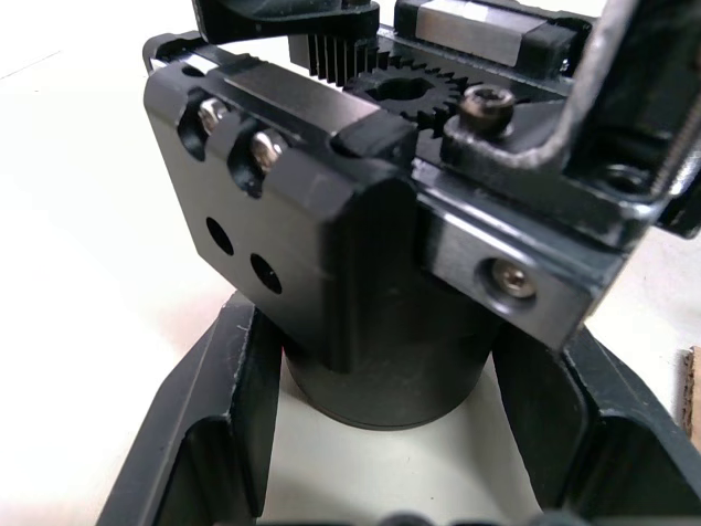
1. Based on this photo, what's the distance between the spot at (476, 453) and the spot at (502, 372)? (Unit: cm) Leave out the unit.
1.8
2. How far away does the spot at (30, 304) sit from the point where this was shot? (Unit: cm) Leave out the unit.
10.8
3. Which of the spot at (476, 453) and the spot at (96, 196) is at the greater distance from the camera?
spot at (96, 196)
